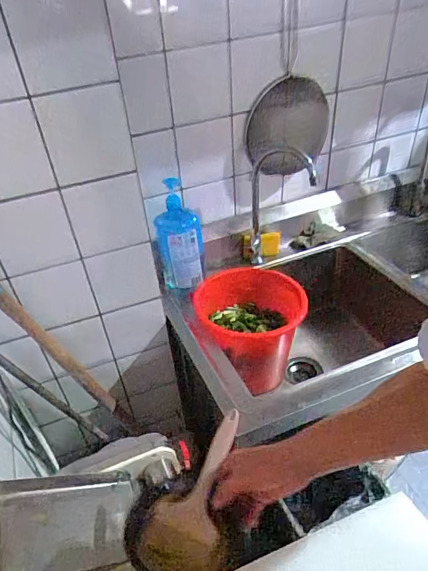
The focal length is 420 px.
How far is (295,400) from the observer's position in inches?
32.73

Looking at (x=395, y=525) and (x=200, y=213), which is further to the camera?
(x=200, y=213)

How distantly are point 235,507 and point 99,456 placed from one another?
1.013ft

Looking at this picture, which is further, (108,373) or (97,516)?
(108,373)

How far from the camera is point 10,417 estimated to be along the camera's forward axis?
87.0cm

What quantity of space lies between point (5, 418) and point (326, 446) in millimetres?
673

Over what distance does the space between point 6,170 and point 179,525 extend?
0.642 m

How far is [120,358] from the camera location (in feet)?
3.537

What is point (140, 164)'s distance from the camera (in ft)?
3.299

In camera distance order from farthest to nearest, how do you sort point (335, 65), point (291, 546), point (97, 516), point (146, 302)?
1. point (335, 65)
2. point (146, 302)
3. point (97, 516)
4. point (291, 546)

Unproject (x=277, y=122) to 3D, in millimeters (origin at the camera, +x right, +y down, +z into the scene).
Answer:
(161, -410, 1152)

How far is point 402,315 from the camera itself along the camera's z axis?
4.925ft

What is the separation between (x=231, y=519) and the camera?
1.663 ft

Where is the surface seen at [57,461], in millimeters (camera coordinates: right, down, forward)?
(-457, 513, 1171)

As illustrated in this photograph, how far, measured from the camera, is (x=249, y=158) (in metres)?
1.154

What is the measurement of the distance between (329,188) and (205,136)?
467 millimetres

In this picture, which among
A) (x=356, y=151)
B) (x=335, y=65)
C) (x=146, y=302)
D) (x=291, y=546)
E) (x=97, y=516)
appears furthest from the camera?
(x=356, y=151)

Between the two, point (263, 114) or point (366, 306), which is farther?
point (366, 306)

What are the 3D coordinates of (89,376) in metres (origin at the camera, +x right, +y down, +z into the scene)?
(-0.312, 0.229, 1.035)

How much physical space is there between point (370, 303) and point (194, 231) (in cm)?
72.9

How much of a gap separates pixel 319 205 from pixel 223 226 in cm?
32.5

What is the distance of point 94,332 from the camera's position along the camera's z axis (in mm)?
1002

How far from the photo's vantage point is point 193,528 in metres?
0.496
